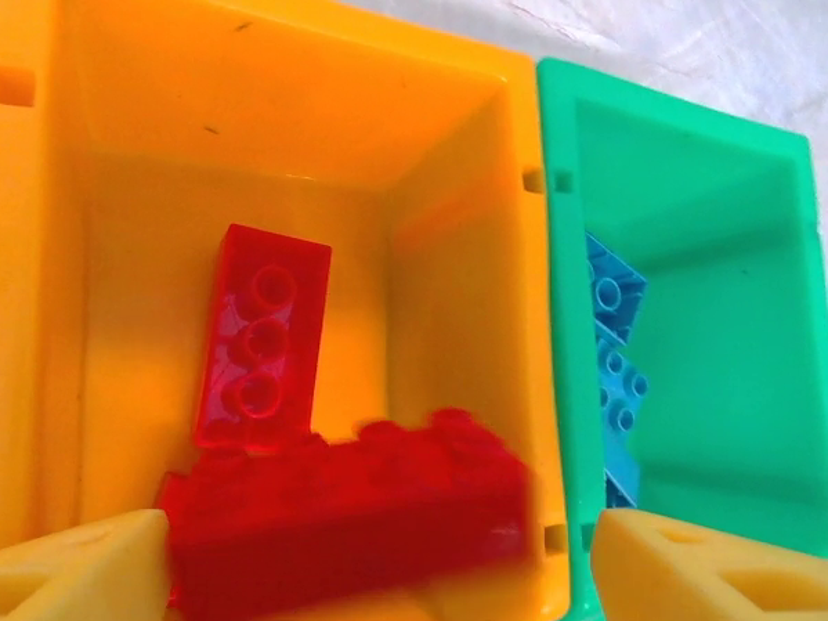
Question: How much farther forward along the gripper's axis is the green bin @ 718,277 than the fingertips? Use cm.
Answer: 12.8 centimeters.

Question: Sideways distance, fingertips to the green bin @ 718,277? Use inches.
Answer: 5.2 inches to the right.

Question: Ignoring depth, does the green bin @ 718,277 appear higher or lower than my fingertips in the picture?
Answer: Higher.

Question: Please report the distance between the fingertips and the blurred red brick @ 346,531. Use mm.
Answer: 7 millimeters.

